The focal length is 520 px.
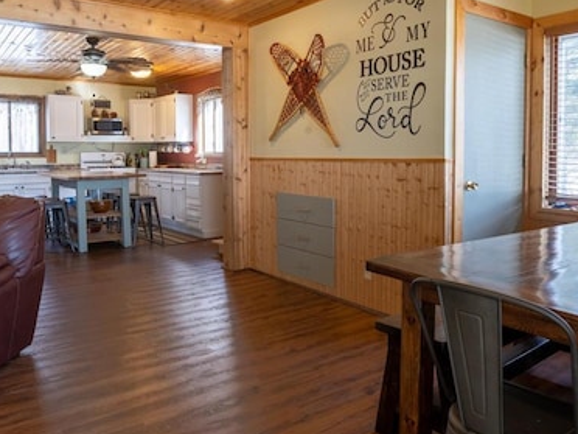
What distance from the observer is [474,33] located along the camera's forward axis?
3428 mm

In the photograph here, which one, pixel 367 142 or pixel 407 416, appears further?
pixel 367 142

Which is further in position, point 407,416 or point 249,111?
point 249,111

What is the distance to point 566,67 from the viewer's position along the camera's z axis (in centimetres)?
374

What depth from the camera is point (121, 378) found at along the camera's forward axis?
2813mm

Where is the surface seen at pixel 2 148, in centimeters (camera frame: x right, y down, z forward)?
(-468, -113, 853)

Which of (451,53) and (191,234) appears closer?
(451,53)

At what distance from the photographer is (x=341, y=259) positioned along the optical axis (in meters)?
4.19

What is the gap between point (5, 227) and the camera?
2860 mm

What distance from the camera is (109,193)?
23.7 ft

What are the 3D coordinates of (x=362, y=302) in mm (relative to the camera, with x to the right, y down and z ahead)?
(557, 636, 3987)

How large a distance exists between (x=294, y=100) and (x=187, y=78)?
15.7ft

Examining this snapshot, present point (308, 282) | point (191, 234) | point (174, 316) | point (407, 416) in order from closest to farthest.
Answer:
point (407, 416)
point (174, 316)
point (308, 282)
point (191, 234)

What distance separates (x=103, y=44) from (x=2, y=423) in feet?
16.2

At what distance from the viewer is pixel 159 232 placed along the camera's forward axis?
7.63 meters

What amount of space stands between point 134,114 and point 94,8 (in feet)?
16.2

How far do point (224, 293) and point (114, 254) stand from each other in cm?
225

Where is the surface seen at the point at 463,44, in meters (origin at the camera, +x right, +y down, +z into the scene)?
(1.15, -1.13, 3.35)

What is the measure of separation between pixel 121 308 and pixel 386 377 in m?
2.45

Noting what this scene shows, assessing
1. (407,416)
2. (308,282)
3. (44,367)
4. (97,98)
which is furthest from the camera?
(97,98)

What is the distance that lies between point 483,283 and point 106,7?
12.9ft

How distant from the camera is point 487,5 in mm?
3466

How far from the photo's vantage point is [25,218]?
2926 millimetres
